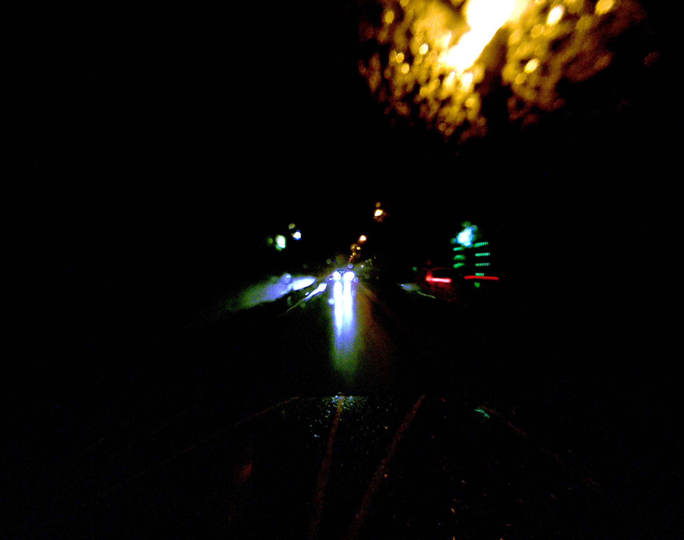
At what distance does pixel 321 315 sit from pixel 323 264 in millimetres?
32200

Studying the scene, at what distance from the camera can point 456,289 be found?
575cm

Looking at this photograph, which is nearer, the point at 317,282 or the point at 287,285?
the point at 287,285

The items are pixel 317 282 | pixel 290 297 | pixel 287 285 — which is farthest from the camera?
pixel 317 282

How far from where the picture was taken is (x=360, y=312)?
9342 mm

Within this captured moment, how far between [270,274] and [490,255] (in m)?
10.5

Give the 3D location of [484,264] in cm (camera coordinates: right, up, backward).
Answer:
(693, 42, -1175)

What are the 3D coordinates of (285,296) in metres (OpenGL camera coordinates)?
(-3.34, -1.36, -13.88)

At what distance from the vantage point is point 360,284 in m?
26.6

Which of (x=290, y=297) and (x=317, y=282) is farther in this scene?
(x=317, y=282)

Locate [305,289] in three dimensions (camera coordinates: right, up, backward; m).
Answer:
(-3.01, -1.36, -19.13)

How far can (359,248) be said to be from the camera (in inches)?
1401

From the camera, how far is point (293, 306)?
34.7 feet

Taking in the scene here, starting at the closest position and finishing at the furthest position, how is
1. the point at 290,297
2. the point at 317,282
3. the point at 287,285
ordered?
the point at 290,297, the point at 287,285, the point at 317,282

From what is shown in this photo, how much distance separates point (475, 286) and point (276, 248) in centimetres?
988

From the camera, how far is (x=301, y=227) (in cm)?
1663

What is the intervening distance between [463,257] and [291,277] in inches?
425

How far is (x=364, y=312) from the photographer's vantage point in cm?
943

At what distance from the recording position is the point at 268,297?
1102 centimetres

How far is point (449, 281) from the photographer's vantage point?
6362 millimetres

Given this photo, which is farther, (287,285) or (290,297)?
(287,285)

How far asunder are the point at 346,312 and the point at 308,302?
393 centimetres

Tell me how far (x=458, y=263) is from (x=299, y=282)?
11.1 m
